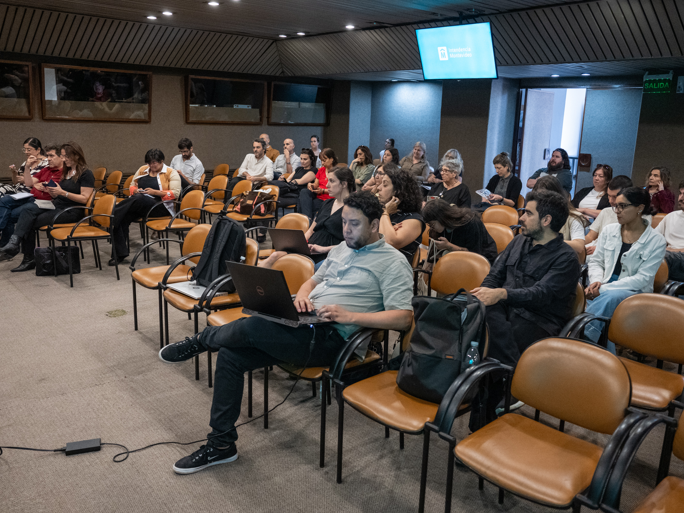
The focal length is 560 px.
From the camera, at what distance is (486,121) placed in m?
9.52

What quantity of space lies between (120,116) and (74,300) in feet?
19.8

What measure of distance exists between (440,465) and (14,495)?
2.04m

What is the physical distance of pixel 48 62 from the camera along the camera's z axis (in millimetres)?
9481

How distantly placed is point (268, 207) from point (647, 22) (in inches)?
197

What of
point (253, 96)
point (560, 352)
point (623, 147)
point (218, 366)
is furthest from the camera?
point (253, 96)

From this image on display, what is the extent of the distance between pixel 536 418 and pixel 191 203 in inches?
198

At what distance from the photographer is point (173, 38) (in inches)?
399

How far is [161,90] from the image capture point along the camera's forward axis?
35.9 ft

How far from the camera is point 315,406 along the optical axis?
3514 mm

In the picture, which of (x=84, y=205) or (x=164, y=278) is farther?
(x=84, y=205)

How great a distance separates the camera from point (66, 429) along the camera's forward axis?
320 cm

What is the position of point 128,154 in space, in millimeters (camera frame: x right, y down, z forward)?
(-4024, -1926, 10712)

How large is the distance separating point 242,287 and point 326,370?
62 cm

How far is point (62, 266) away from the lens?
6.29 meters

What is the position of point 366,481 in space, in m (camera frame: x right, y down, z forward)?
(0.12, 1.10, 2.76)

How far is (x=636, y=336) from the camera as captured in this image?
288 cm

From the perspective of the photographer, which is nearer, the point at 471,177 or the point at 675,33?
the point at 675,33

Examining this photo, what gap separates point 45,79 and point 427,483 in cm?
956

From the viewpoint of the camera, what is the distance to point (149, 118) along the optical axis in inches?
426

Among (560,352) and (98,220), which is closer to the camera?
(560,352)

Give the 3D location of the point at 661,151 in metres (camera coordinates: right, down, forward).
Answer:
(4.72, -1.56, 8.20)

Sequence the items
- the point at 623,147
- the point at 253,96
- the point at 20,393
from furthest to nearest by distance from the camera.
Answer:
the point at 253,96 > the point at 623,147 > the point at 20,393
